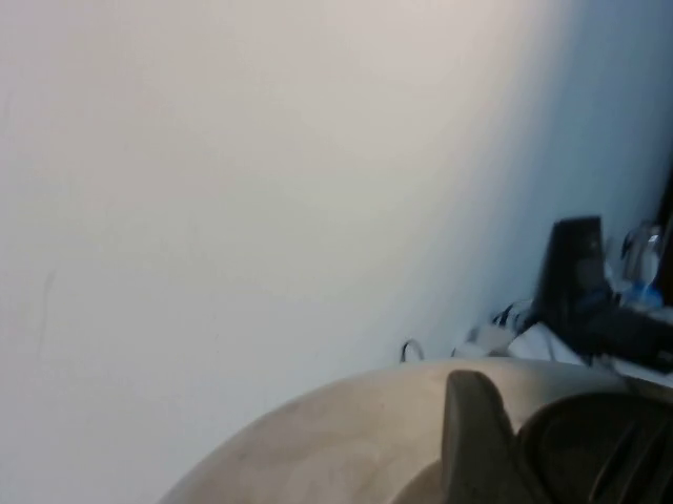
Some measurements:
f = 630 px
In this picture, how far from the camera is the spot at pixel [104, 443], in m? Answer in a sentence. Along the camera's viewing axis, the spot at pixel [104, 443] is 0.523 metres out.
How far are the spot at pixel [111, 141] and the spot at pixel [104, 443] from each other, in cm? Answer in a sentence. Measured point to point, the spot at pixel [111, 141] and the spot at pixel [104, 443] are 25.0 centimetres apart.
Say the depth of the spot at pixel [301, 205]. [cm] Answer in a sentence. Seen from the camera, the spot at pixel [301, 205] lies at a depth of 58.3 centimetres.
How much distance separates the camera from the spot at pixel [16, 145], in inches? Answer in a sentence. The spot at pixel [16, 145] lies at roughly 15.2 inches from the camera.
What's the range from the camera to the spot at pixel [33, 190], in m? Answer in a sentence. The spot at pixel [33, 190] appears at a camera distance of 0.405 metres.
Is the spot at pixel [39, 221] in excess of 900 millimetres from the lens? no
